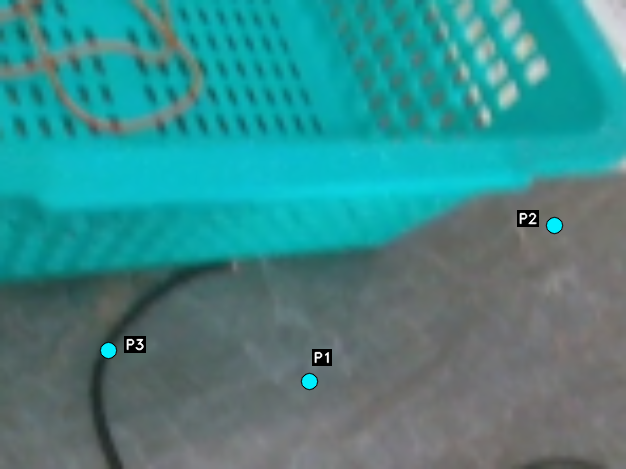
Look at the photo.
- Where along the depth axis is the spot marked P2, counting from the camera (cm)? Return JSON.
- {"value_cm": 39.2}
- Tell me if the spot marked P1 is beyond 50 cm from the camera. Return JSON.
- {"value": false}
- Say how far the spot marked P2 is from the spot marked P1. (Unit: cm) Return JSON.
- {"value_cm": 16.4}
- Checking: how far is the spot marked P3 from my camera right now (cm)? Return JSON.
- {"value_cm": 26.4}
